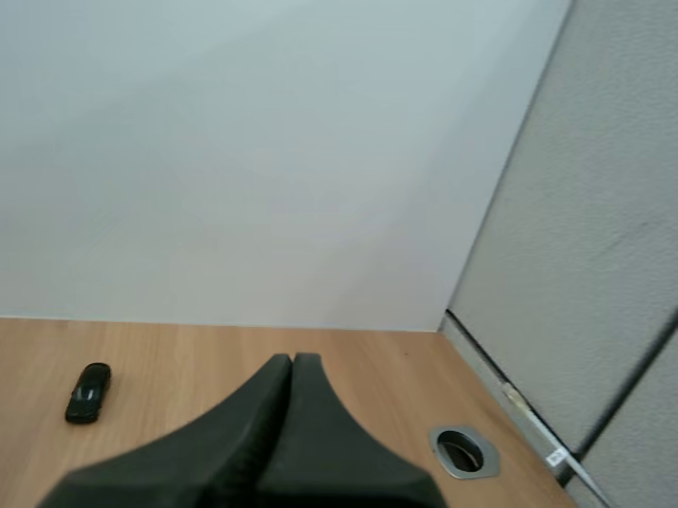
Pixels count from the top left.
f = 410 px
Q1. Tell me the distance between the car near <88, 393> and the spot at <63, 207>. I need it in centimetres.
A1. 19.8 centimeters.

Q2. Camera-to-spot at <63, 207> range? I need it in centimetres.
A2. 43.8 centimeters.

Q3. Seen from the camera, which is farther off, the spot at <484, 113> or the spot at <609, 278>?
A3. The spot at <484, 113>.

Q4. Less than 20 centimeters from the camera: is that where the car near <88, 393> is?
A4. No.

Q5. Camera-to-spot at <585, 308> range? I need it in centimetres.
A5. 44.8 centimeters.

